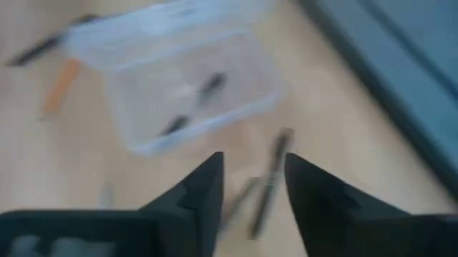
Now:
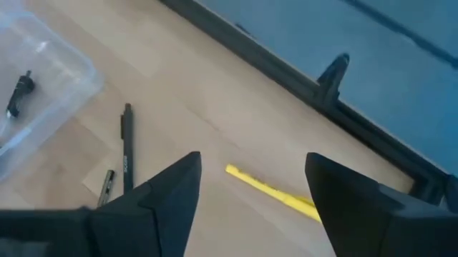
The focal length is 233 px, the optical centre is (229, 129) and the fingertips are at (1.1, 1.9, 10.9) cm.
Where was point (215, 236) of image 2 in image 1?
out of view
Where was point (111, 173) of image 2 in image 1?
[254, 181]
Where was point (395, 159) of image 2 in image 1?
out of view
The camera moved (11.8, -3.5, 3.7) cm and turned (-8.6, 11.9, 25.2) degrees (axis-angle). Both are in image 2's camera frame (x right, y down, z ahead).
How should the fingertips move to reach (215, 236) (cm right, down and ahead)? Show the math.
Same point in image 1: out of view, so can't triangulate
Estimated depth ~ 25.1 cm
Right of the camera ~ -1.5 cm
Down from the camera ~ 11.7 cm
Offset = (right, down, depth) - fingertips = (-1.5, 11.7, 25.1) - (1.1, 1.9, 10.9) = (-2.6, 9.8, 14.2) cm
Between the fingers? no
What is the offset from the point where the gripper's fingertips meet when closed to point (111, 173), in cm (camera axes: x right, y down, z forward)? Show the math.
Same point in image 1: (254, 181)
Lens distortion: small
Corrected for the turn = (254, 181) rotated by (8.6, -11.9, -25.2) degrees = (219, 141)
Parallax in x = 219 - 111 = 108 px
Pixels from centre = 219 - 229 = -10 px
Depth = (focal length * move right - pixels from centre * move ahead) / parallax = (233 * 11.8 - (-10) * 3.7) / 108 = (2749.4 - (-37)) / 108 = 2786.4 / 108 = 25.8 cm
Right of the camera = (x - centre x) * depth / focal length = (111 - 229) * 25.8 / 233 = -13.1 cm
Down from the camera = (y - centre y) * depth / focal length = (173 - 129) * 25.8 / 233 = 4.9 cm
Offset = (right, down, depth) - fingertips = (-13.1, 4.9, 25.8) - (1.1, 1.9, 10.9) = (-14.2, 3.0, 14.9) cm
Between the fingers? no
